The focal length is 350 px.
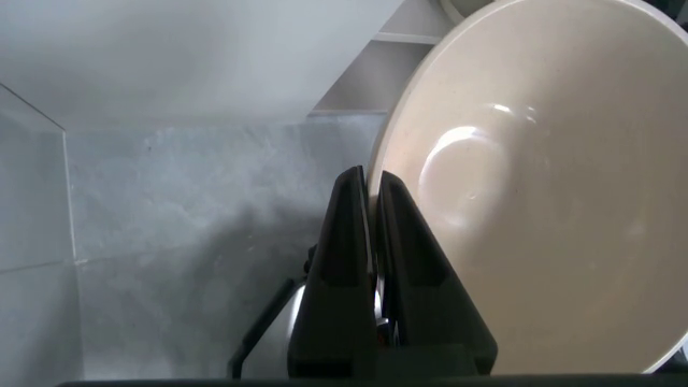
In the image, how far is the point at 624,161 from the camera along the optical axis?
157 mm

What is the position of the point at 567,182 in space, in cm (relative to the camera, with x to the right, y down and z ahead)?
(11.1, -0.8, 17.2)

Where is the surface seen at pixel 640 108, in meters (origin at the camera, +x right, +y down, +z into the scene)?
(0.124, -0.038, 0.143)

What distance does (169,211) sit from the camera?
70.3 centimetres

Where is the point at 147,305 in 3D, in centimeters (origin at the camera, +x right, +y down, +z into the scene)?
(-37.8, 20.9, 67.8)

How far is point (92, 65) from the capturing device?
0.352 m

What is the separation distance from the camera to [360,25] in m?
0.353

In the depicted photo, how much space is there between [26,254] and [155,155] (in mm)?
283

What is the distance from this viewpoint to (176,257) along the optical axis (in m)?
0.702

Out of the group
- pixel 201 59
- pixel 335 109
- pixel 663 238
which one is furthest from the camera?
pixel 335 109

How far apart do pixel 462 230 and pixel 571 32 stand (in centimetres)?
9.6

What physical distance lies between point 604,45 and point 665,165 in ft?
0.193

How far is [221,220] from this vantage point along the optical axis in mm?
738

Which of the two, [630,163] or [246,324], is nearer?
[630,163]

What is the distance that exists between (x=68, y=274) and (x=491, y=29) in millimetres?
739

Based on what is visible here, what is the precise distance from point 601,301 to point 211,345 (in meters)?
0.720

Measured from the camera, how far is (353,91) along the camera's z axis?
0.722 meters

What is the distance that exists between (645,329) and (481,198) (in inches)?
3.31

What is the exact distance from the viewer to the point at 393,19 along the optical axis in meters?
0.440

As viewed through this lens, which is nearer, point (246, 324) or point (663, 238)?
point (663, 238)

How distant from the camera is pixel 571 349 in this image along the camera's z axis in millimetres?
149

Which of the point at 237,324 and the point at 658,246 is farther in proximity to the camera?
the point at 237,324

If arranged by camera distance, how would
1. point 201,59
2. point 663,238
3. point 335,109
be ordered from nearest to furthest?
1. point 663,238
2. point 201,59
3. point 335,109
